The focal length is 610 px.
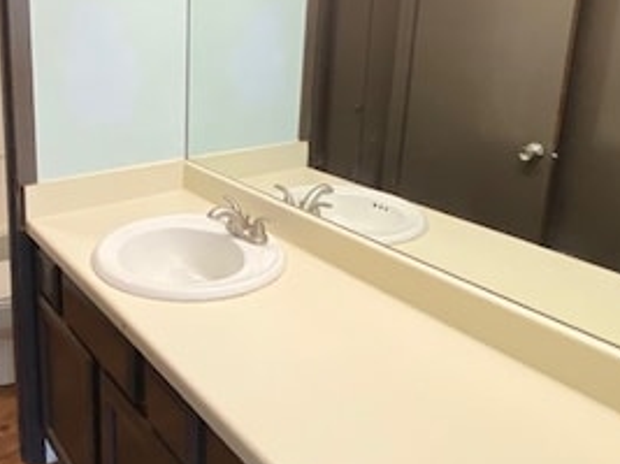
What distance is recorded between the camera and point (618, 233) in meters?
1.15

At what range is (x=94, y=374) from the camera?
1.44 meters

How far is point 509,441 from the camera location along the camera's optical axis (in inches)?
39.1

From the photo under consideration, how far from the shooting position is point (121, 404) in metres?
1.33

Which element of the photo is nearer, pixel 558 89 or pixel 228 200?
pixel 558 89

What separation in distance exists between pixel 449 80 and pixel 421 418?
68 cm

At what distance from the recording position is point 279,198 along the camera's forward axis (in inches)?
64.4

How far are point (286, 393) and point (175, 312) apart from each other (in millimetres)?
310

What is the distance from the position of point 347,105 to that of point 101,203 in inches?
30.5

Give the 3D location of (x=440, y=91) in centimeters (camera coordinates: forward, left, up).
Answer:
(134, -27, 31)

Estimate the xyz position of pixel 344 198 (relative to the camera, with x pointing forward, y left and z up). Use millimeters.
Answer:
(1573, -73, 95)

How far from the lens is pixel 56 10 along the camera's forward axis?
58.7 inches

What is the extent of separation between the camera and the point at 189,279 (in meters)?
1.60

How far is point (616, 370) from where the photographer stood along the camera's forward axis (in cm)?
108

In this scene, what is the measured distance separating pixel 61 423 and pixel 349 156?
3.59ft

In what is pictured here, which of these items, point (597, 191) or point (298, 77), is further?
point (298, 77)

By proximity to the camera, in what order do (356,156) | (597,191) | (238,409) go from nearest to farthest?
(238,409) → (597,191) → (356,156)

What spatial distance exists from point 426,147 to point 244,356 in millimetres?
615

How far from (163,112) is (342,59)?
620 millimetres

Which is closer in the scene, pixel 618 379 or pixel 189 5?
pixel 618 379

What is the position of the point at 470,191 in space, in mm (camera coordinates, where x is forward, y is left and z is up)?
(1349, -316, 97)

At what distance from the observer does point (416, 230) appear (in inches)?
55.1

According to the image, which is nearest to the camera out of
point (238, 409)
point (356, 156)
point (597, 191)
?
point (238, 409)
